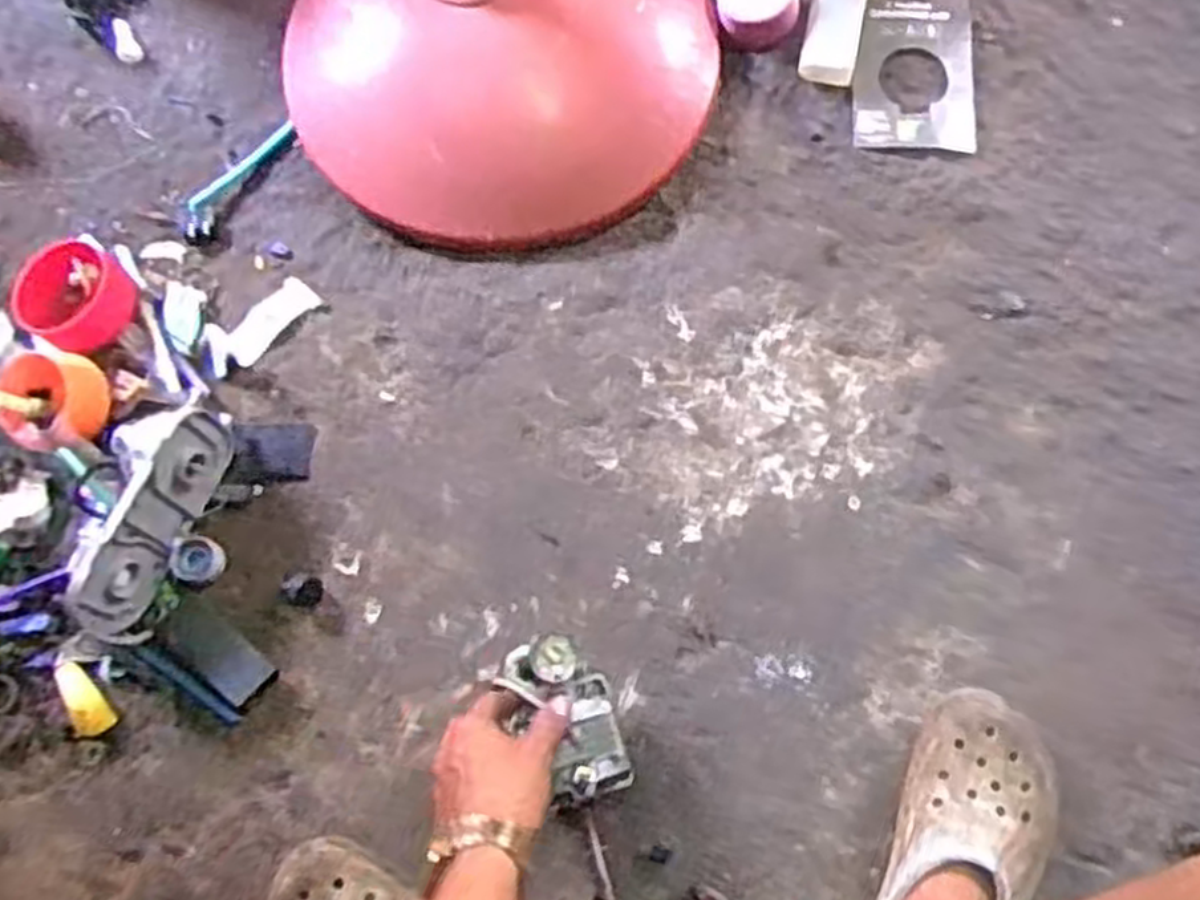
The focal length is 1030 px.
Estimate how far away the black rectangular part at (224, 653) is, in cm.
80.0
